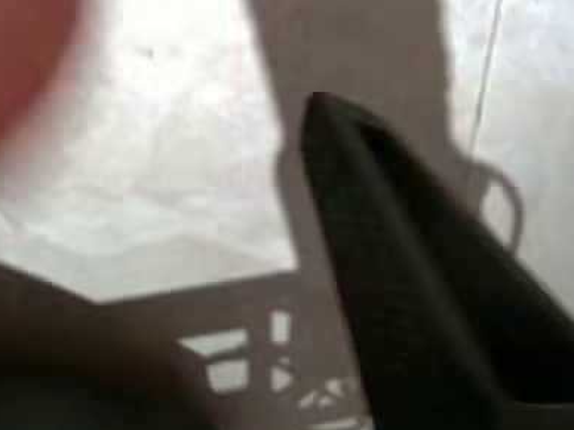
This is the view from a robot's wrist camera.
Operator: Give the depth of point (61, 335) relative to the camera. Answer in centimeters.
Robot: 63.6
Operator: What's the range from the camera to point (85, 120) (centimeters)?
Robot: 52.9
Operator: How far from point (162, 218) is point (233, 25) (centimeters)?
Robot: 13.7
Operator: Length of the straight line joining point (545, 45) and point (61, 335) (centimeters)?
Robot: 34.4
Operator: which one closer to camera, point (552, 74) or point (233, 25)?
Robot: point (233, 25)
Operator: Work out how far point (545, 45) is from the camera's viewpoint. Answer in centimeters.
Robot: 58.9
Operator: What's the depth to point (284, 43) (centimeters)?
Robot: 53.6
